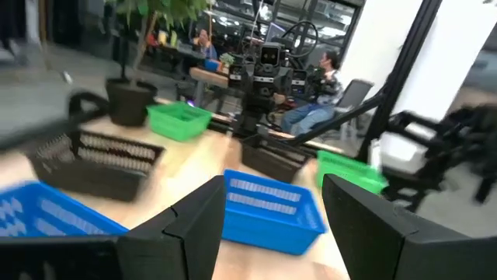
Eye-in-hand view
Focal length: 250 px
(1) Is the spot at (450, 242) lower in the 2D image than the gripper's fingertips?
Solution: Yes.
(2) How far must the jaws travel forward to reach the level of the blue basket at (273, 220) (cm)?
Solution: ~16 cm.
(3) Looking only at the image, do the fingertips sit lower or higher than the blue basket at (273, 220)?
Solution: Higher.
